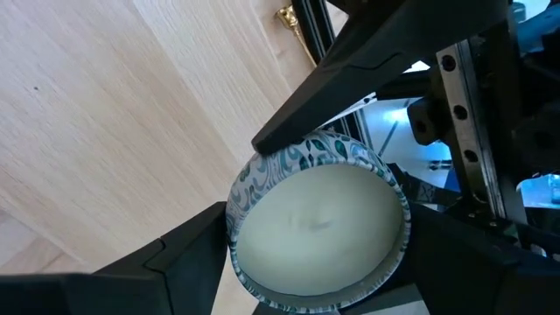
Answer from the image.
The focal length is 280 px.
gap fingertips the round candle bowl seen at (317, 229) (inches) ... 0.6
